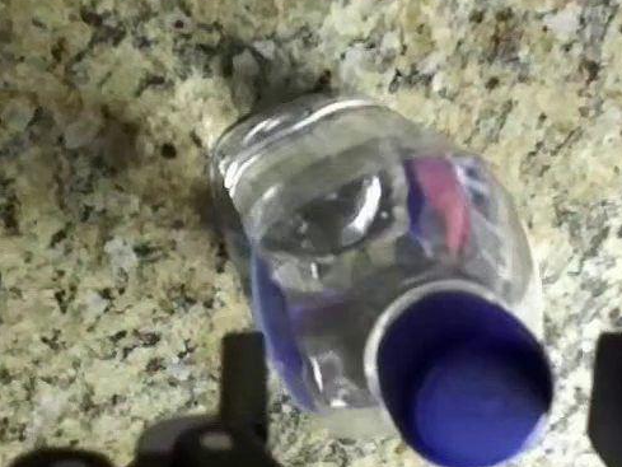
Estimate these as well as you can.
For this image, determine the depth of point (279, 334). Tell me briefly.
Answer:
Point (279, 334) sits about 21.4 cm away.
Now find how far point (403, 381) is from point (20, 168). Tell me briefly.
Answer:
Looks like 19.3 cm.
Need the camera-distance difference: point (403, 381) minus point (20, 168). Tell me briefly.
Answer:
I'd say -14.7 cm.
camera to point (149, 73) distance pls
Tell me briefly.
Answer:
Depth: 31.7 cm.
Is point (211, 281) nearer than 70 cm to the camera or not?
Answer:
yep
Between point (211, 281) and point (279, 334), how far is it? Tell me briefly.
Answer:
It's about 12.9 cm.
